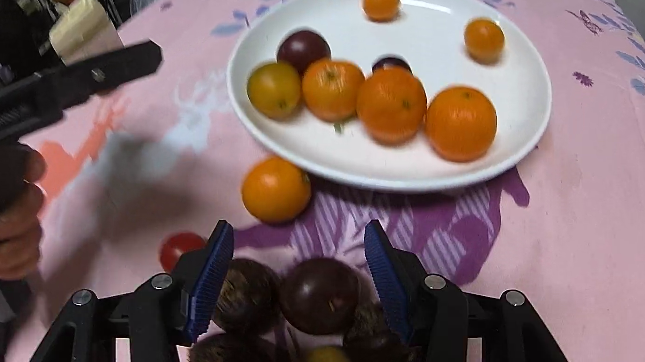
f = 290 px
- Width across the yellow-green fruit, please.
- 3.6 cm
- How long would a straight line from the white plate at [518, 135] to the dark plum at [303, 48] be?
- 15.9 cm
